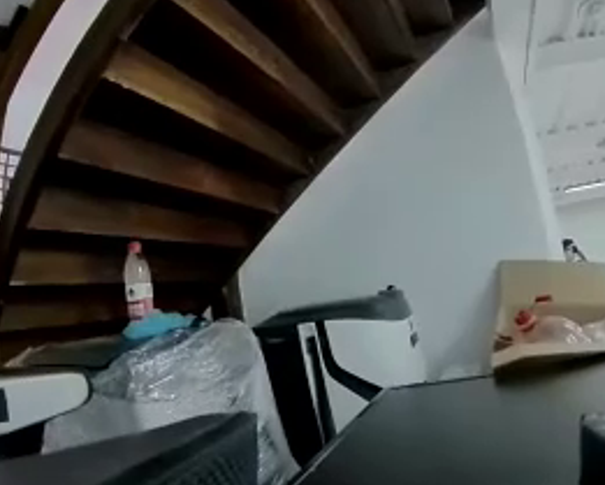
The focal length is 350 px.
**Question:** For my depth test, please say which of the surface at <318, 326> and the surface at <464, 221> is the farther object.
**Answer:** surface at <464, 221>

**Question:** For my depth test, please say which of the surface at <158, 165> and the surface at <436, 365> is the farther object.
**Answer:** surface at <436, 365>

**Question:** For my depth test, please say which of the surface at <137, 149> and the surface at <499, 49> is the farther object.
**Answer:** surface at <499, 49>

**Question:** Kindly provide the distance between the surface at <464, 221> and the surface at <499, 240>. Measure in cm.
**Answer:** 20

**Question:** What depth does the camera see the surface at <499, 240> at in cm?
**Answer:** 151

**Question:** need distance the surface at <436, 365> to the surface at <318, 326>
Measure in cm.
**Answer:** 72

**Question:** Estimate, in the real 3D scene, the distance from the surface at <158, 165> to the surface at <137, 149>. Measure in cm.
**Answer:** 10

